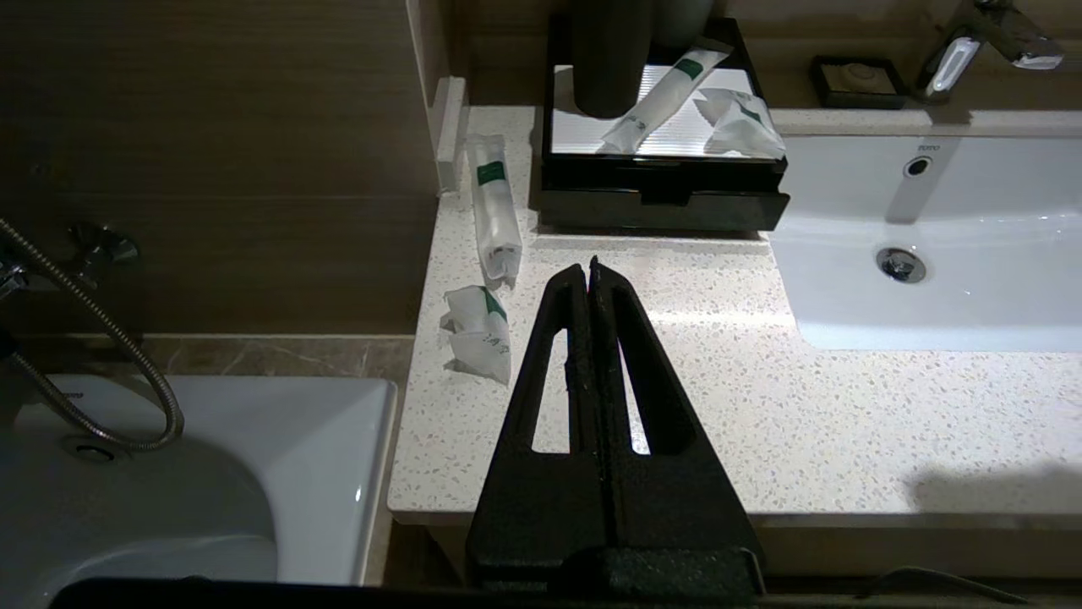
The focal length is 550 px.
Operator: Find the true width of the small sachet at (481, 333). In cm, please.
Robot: 4.5 centimetres.
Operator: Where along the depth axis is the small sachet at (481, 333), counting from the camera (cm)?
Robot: 40.2 centimetres.
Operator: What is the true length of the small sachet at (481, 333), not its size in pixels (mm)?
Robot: 68 millimetres.
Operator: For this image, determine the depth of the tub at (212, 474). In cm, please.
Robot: 70.9 centimetres.
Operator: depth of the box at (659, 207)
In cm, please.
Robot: 47.7 centimetres.
